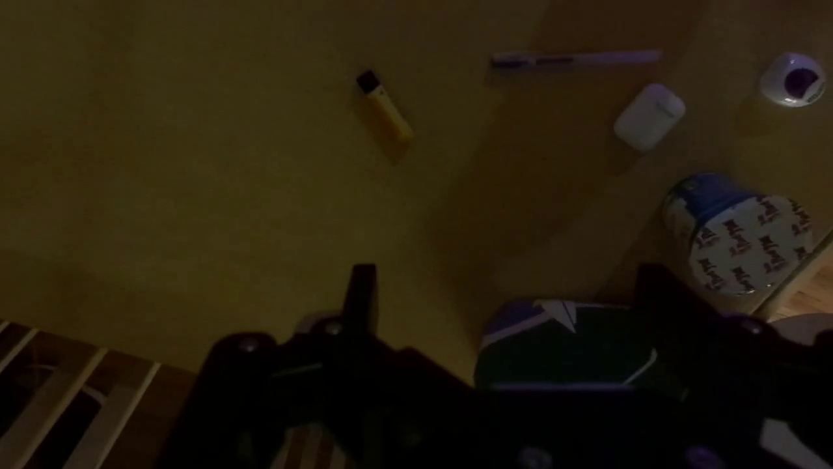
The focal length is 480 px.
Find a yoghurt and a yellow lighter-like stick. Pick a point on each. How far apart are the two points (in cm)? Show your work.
Yoghurt: at (748, 244), depth ≈ 40.1 cm
Yellow lighter-like stick: at (385, 107), depth ≈ 40.6 cm
Difference across the image ≈ 32.6 cm
Depth difference = 40.6 − 40.1 = 0.5 cm
Distance = √(difference across the image² + depth difference²) = √(32.6² + 0.5²) = 32.6 cm
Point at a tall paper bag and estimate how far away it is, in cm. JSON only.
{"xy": [566, 351], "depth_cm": 48.7}
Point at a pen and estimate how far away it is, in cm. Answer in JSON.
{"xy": [579, 58], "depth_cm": 39.9}
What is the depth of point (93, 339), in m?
0.562
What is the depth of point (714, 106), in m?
0.423
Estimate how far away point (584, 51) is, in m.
0.400
